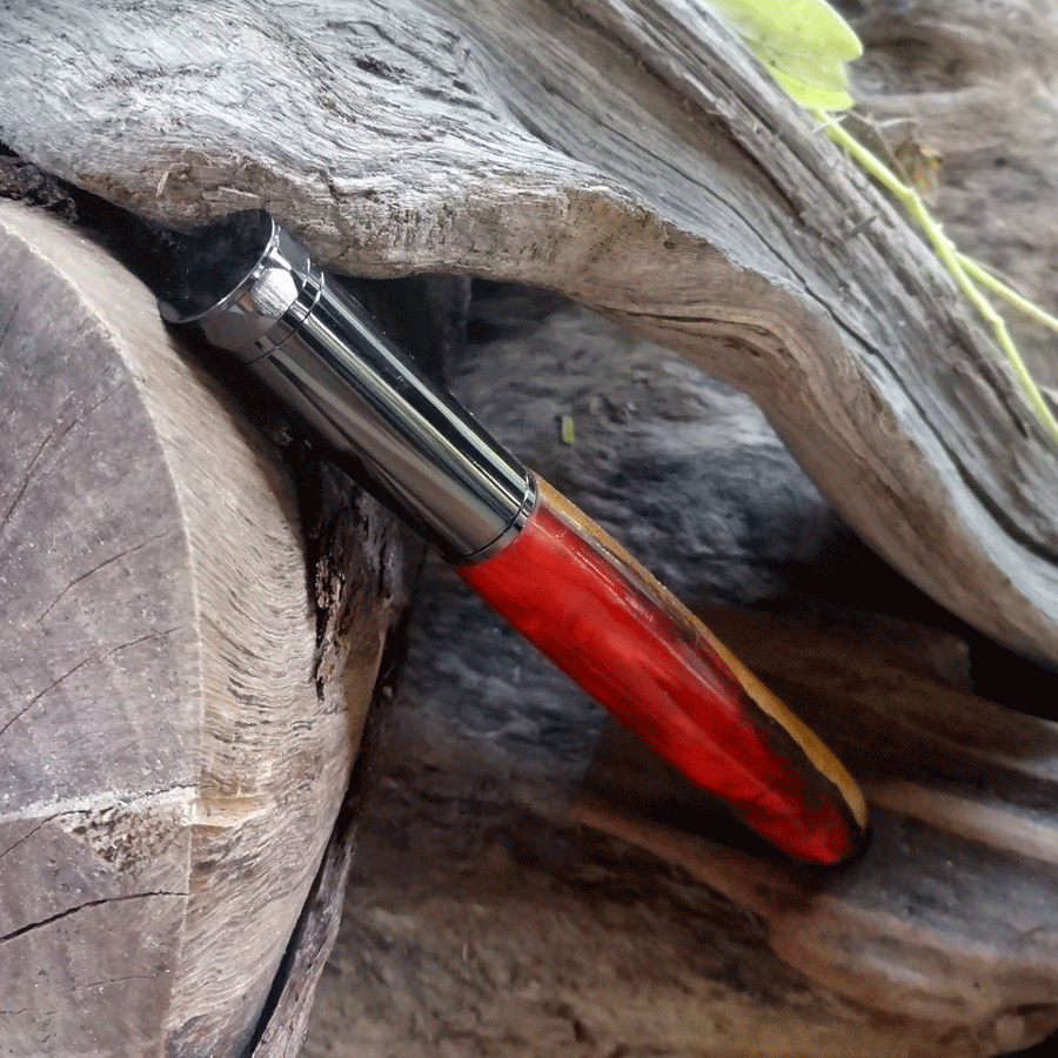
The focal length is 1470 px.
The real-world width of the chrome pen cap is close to 15 millimeters.
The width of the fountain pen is 17 millimeters.
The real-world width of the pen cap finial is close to 18 millimeters.
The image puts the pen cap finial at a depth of 180 millimeters.
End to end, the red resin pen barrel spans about 70 millimeters.
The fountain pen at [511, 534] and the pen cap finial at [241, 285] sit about 51 millimeters from each other.
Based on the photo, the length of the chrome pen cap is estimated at 57 millimeters.
